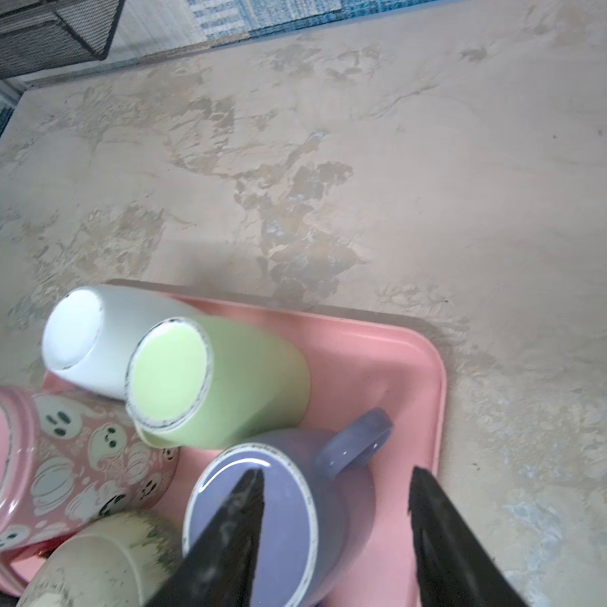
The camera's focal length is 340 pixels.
If the gripper's shell got scuffed by the pink mug at (40, 462), which side, left or right in the camera's view, would the scuff most likely be on?
[A] left
[B] right
[A]
If the gripper moved sideways into the pink mug at (40, 462), which side of the gripper, right or left, would lead into the contact, as the camera sees it?
[A] left
[B] right
[A]
A stop to keep the green mug at (219, 384) from being shoved away by the gripper should go on which side of the green mug at (219, 384), left or right, in the camera's view?
[A] left
[B] right
[A]
If the wrist rolled 180 degrees so the camera is upside down, would the green mug at (219, 384) show up to the left or right of the purple mug at (320, 494)?
[A] right
[B] left
[A]
